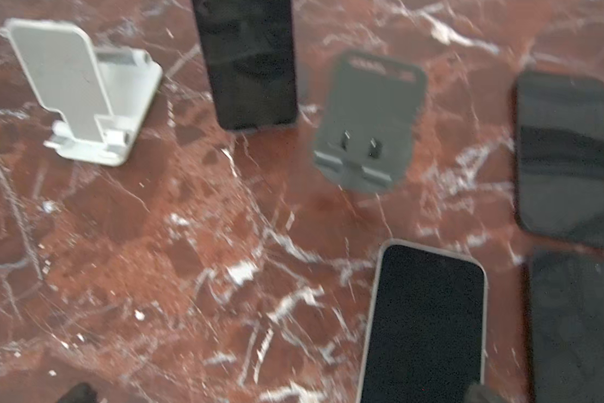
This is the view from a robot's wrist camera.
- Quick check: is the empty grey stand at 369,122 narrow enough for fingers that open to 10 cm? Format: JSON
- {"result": true}
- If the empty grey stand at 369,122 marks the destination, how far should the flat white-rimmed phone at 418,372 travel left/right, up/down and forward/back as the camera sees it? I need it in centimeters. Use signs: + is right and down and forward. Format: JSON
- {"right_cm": -2.6, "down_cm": -15.0, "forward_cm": 1.8}
